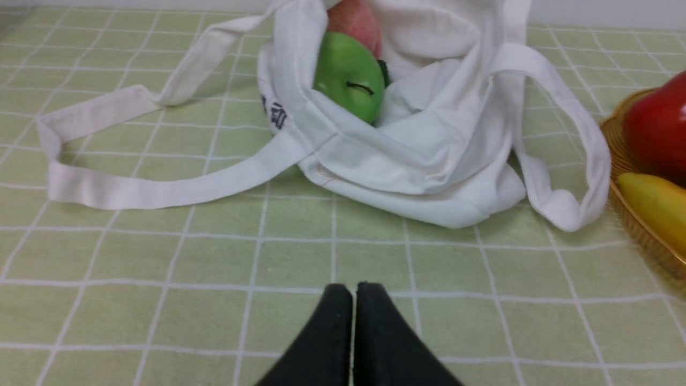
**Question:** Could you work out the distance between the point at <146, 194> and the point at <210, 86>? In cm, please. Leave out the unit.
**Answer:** 14.4

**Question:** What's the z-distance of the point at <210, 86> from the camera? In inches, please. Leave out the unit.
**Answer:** 17.1

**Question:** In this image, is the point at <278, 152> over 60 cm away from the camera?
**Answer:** No.

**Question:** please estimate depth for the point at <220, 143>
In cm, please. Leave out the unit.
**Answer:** 37.9

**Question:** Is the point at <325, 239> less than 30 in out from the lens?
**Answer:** Yes.

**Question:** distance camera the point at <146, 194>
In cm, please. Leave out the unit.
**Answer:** 33.2

